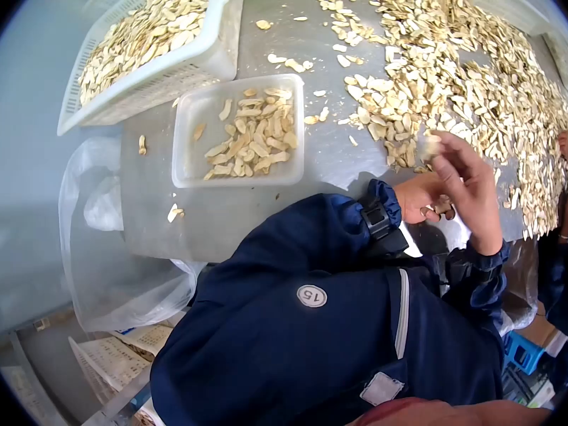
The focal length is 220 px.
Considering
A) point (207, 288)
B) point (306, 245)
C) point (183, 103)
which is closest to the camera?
point (207, 288)

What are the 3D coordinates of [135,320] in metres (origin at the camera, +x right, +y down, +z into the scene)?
(-0.465, 0.340, 0.503)

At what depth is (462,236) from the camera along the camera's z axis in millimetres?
325

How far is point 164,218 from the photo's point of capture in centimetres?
44.0

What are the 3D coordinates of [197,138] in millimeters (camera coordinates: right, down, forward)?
(-173, -148, 396)

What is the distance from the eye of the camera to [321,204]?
0.33m

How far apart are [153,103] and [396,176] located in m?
0.54

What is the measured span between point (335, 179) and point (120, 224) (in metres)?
0.55

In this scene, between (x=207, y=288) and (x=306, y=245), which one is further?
(x=306, y=245)

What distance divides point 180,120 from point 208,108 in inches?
2.57

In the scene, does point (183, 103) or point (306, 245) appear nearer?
point (306, 245)

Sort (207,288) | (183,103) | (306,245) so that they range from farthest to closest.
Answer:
(183,103) → (306,245) → (207,288)

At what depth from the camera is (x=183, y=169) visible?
1.347 ft

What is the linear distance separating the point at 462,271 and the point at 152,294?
33.27 inches

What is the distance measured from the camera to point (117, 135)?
44.5 cm

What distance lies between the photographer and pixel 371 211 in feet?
1.01

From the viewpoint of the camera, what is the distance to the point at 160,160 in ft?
1.41

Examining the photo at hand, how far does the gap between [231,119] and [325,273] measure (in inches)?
12.72

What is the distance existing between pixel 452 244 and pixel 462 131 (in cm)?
22.5

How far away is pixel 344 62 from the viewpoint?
335 millimetres

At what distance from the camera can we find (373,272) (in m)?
0.25

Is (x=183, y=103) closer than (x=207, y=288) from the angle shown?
No

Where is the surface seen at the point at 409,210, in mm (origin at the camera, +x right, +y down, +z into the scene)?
(194, -2, 299)
